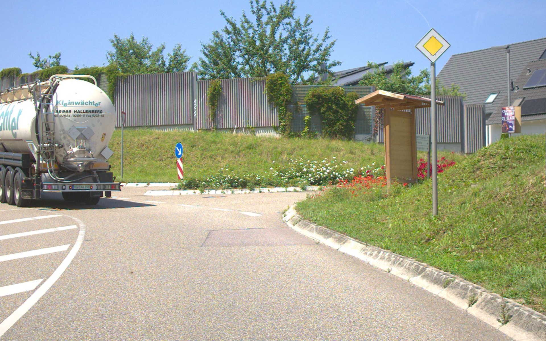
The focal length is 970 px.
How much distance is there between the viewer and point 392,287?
35.6 feet

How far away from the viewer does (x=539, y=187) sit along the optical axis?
43.6 feet

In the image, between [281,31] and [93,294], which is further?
[281,31]

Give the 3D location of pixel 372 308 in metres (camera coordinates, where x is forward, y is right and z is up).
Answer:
(9.37, 0.97, -1.35)

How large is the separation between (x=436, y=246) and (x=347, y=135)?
39.2 m

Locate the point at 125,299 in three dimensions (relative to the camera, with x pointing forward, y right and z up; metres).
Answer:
(10.15, -1.51, -1.37)

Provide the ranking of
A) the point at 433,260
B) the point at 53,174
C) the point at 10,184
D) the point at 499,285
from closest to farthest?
the point at 499,285 < the point at 433,260 < the point at 53,174 < the point at 10,184

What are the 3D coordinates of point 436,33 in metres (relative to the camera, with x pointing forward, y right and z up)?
(15.57, 2.64, 2.13)

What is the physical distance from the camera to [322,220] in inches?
715

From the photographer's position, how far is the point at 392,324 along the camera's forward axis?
8.54 metres

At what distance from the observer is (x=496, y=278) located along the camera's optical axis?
9.93 metres

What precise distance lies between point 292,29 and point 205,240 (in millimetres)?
43023

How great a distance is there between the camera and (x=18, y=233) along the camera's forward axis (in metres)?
18.8

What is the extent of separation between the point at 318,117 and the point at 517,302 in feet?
144

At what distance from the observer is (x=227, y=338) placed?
8.01m

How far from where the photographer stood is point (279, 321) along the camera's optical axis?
28.6ft

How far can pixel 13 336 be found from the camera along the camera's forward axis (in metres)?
8.03

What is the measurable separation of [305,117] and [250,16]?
33.6ft

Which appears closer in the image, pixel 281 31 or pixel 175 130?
pixel 175 130

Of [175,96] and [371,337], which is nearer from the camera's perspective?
[371,337]

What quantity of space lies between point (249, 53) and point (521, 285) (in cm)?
4694

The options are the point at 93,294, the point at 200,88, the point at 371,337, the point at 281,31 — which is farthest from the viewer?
the point at 281,31

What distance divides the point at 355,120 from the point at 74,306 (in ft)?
142
